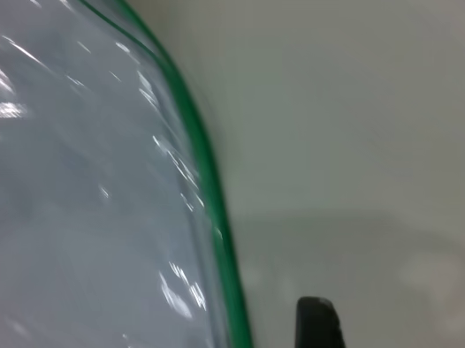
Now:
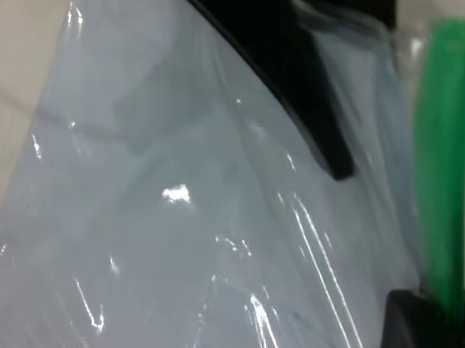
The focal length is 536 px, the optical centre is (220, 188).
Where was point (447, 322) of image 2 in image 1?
on the gripper
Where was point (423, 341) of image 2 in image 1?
on the gripper
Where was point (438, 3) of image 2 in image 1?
out of view
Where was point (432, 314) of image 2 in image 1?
on the gripper
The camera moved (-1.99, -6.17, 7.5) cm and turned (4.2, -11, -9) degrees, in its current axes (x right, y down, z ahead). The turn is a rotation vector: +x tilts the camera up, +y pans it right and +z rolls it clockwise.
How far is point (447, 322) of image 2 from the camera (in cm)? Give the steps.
In image 1: it moves with the camera, so can't triangulate
Depth by eye ≈ 10.9 cm
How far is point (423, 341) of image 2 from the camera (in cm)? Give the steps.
In image 1: it moves with the camera, so can't triangulate
Depth by eye ≈ 10.5 cm
